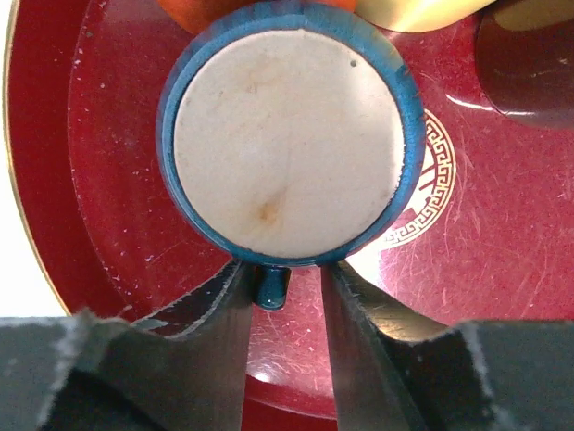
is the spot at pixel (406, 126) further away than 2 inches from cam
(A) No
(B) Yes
(B)
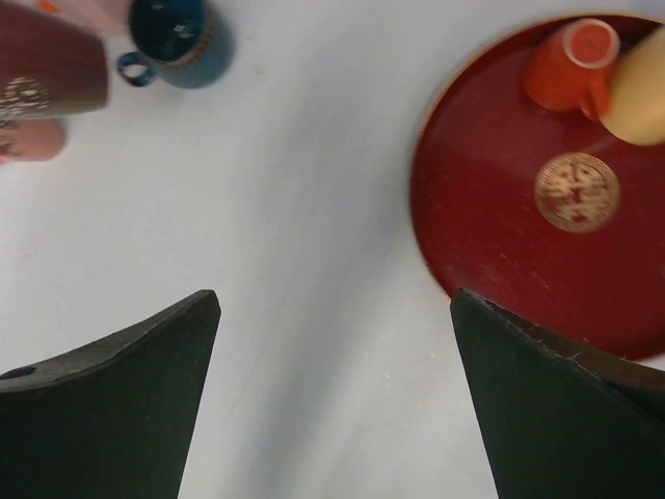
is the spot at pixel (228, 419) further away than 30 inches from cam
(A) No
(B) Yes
(A)
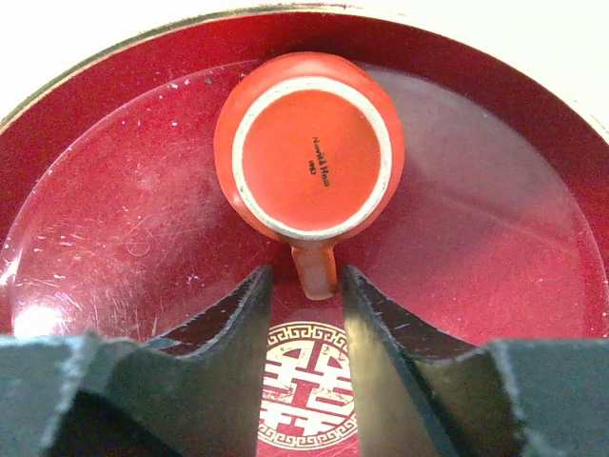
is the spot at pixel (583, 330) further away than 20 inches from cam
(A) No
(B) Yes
(A)
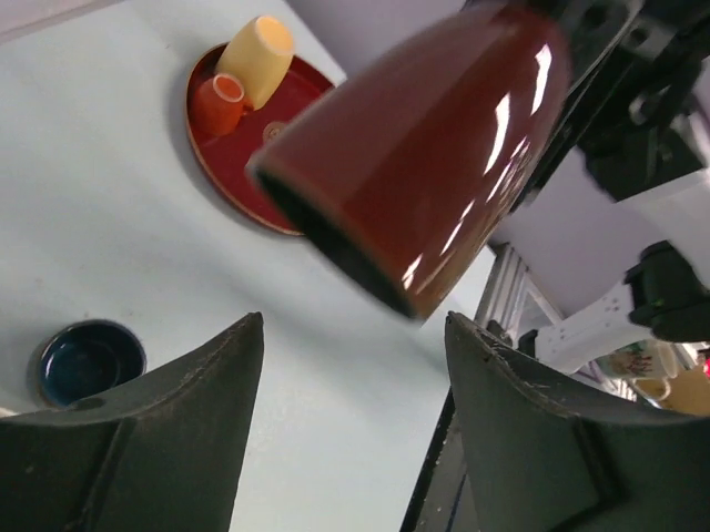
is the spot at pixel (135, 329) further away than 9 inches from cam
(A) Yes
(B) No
(A)
